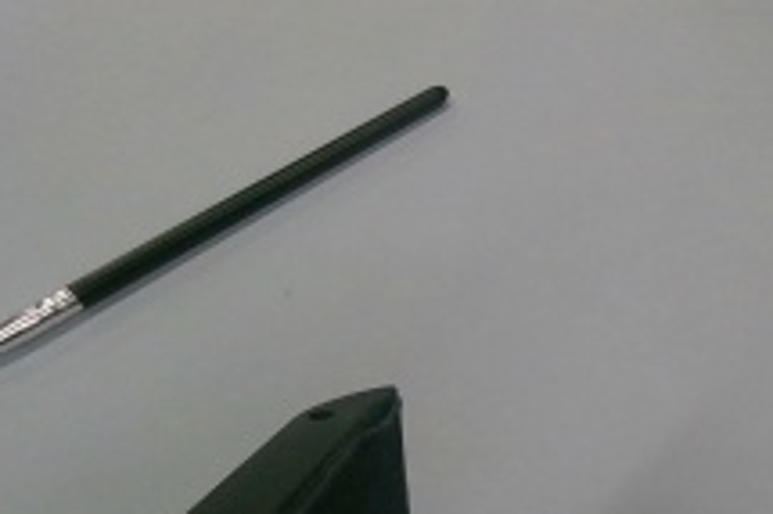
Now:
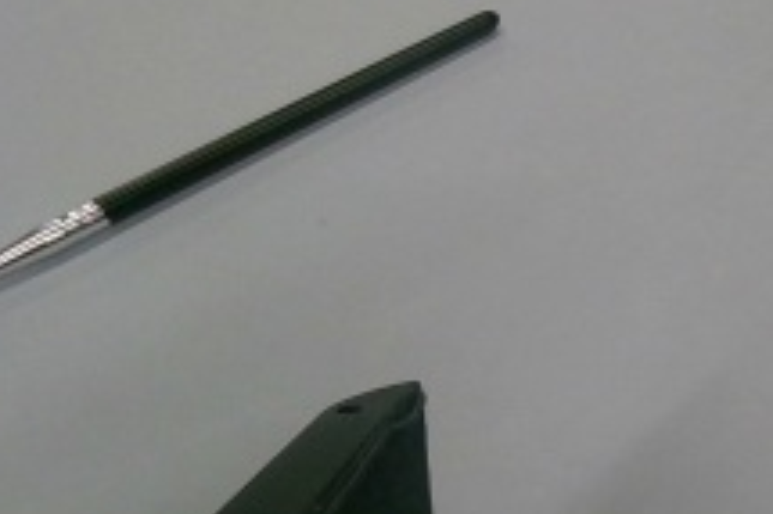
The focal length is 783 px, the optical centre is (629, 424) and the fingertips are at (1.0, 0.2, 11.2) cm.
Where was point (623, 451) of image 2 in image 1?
[602, 486]
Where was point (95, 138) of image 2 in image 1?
[67, 228]
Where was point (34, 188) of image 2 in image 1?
[10, 279]
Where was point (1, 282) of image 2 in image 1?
out of view
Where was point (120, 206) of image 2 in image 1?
[91, 291]
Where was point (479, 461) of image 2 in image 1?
[462, 503]
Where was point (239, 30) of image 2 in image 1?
[202, 119]
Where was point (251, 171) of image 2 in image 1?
[216, 250]
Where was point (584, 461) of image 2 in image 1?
[565, 498]
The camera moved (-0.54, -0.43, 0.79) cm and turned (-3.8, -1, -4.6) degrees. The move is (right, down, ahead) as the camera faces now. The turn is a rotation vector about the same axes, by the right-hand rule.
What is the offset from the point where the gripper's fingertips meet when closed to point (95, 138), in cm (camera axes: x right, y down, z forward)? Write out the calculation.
In image 1: (67, 228)
Lens distortion: small
Corrected for the turn = (67, 228) rotated by (3.8, 1, 4.6) degrees = (96, 130)
Parallax in y = 130 - 138 = -8 px, too small to triangulate
Depth by eye: about 18.3 cm
Right of the camera: about -12.6 cm
Down from the camera: about -6.8 cm
From the fingertips = (right, down, depth) - fingertips = (-12.6, -6.8, 18.3) - (1.0, 0.2, 11.2) = (-13.6, -7.0, 7.1) cm
Is that point where the fingertips would close? no
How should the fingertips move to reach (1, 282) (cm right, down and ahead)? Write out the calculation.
In image 1: out of view, so can't triangulate
Depth by eye: about 16.2 cm
Right of the camera = (x - centre x) * depth / focal length = (1 - 629) * 16.2 / 783 = -13.0 cm
Down from the camera = (y - centre y) * depth / focal length = (282 - 424) * 16.2 / 783 = -2.9 cm
From the fingertips = (right, down, depth) - fingertips = (-13.0, -2.9, 16.2) - (1.0, 0.2, 11.2) = (-14.0, -3.1, 5.0) cm
Is that point where the fingertips would close? no
